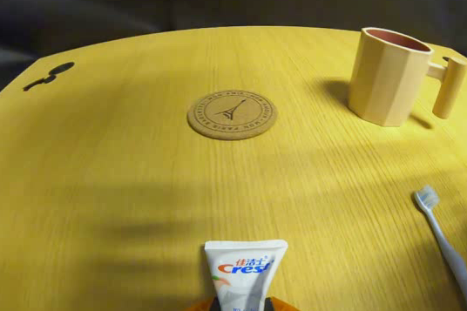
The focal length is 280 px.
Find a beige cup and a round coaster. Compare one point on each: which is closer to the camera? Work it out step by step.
Beige cup: at (395, 63), depth ≈ 22.0 cm
Round coaster: at (233, 115), depth ≈ 28.0 cm
Comparison: 22.0 < 28.0
Closer to the camera: beige cup
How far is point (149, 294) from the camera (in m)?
0.155
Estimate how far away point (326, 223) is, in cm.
19.6
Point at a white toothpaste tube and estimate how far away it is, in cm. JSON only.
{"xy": [244, 263], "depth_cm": 14.8}
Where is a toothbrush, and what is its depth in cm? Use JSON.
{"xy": [426, 198], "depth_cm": 20.0}
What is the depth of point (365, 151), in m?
0.252
